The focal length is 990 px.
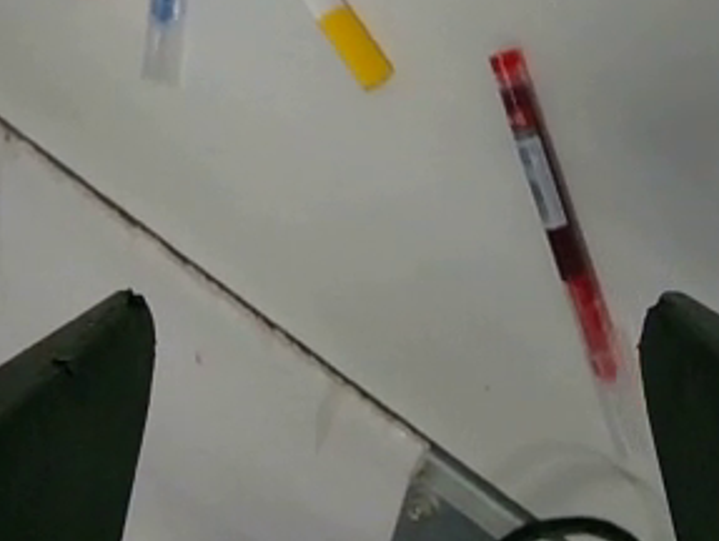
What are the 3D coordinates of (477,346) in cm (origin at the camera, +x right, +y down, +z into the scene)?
(4.3, 2.7, 36.3)

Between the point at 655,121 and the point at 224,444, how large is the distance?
285mm

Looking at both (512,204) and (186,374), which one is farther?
(186,374)

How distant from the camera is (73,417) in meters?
0.117

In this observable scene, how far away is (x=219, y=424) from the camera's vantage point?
0.484 meters

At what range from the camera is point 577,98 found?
11.70 inches

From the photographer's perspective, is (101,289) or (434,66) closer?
(434,66)

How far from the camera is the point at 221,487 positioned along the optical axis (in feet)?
1.655

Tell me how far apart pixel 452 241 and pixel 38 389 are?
0.837ft

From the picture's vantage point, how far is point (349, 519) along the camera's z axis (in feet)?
1.454

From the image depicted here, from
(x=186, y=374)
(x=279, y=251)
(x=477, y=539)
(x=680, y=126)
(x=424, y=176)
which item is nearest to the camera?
(x=680, y=126)

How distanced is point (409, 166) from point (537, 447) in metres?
0.112

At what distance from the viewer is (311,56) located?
363mm

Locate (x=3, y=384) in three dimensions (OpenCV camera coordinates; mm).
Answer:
(-38, 12, 110)

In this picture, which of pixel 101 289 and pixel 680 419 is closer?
pixel 680 419

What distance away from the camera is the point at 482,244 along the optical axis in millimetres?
344

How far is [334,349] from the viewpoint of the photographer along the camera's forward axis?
16.41 inches

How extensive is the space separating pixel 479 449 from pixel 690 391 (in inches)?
10.33

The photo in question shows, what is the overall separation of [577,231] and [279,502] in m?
0.227

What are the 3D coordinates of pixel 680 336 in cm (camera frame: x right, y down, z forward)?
(4.2, 0.9, 13.0)

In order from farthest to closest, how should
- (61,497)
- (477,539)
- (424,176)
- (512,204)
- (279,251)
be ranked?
(279,251)
(477,539)
(424,176)
(512,204)
(61,497)

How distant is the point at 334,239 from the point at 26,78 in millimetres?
207

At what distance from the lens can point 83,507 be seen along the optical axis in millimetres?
122
